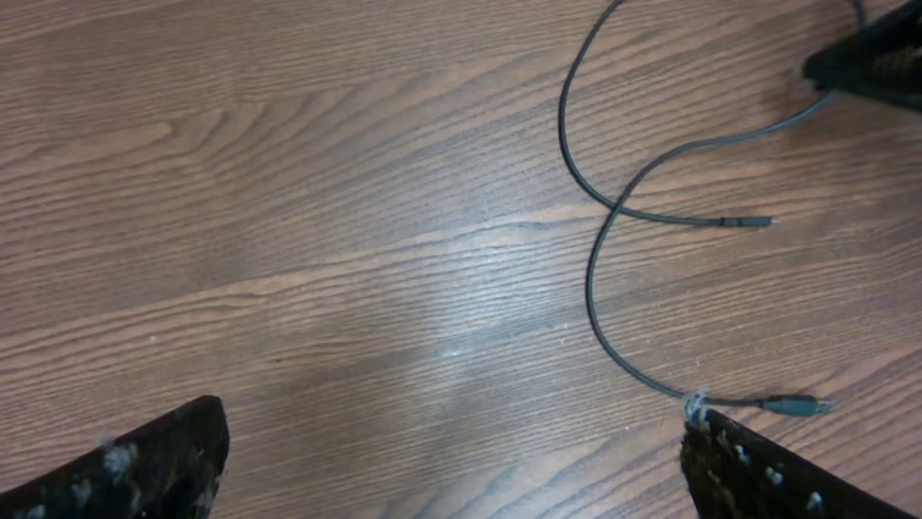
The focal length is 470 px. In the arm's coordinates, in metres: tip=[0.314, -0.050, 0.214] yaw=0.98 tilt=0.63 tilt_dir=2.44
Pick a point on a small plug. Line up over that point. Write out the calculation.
Small plug: at (785, 404)
Spot straight below the gripper: (434, 367)
Offset right in the image ≈ 0.245 m
Offset up in the image ≈ -0.025 m
Image right, in the arm's axes = (cos(yaw), sin(yaw)) = (cos(0.98), sin(0.98)) = (0.557, 0.830)
Image up, in the arm's axes = (-sin(yaw), cos(yaw)) = (-0.830, 0.557)
Move = offset right · image right + offset up · image up = 0.245 · (0.557, 0.830) + (-0.025) · (-0.830, 0.557) = (0.157, 0.189) m
Target = tip + move = (0.314, -0.050) + (0.157, 0.189) = (0.471, 0.139) m
Distance to move = √(0.157² + 0.189²) = 0.246 m
Lined up already (within 0.02 m)? 0.246 ≥ 0.02, so no
